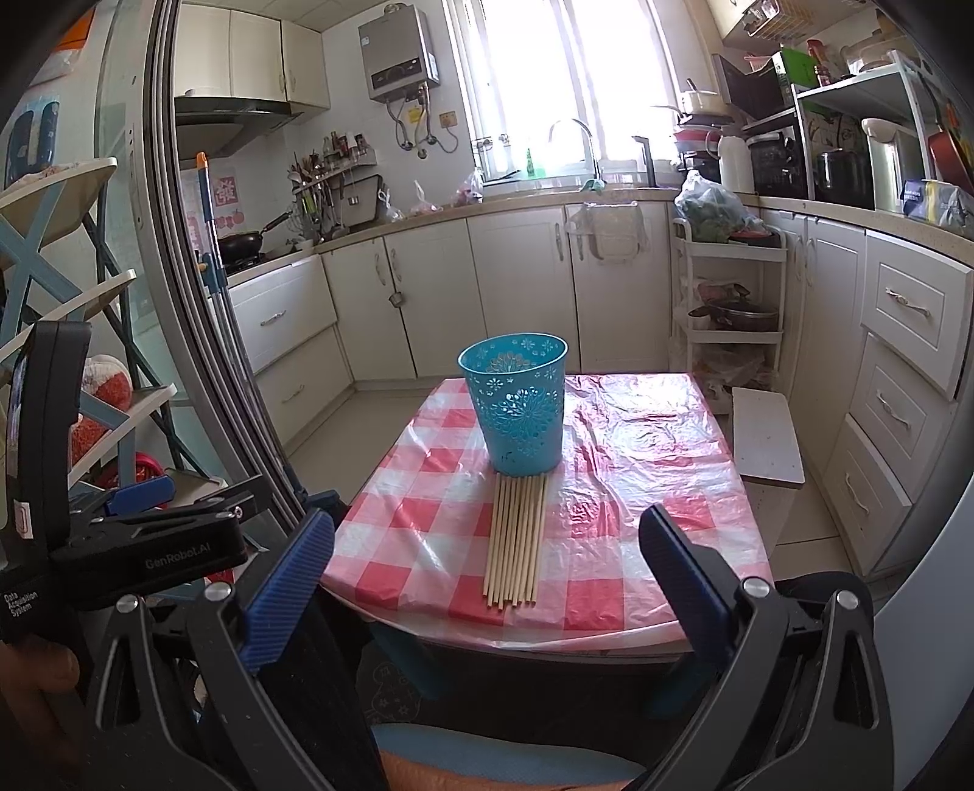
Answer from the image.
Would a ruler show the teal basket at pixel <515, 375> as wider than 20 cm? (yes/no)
No

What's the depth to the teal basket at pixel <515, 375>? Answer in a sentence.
The camera sees the teal basket at pixel <515, 375> at a depth of 0.402 m.

